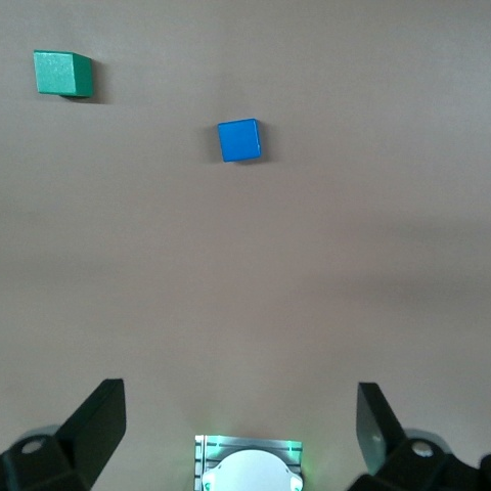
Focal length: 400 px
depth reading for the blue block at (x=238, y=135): 51.0 cm
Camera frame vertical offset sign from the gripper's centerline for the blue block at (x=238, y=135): Up
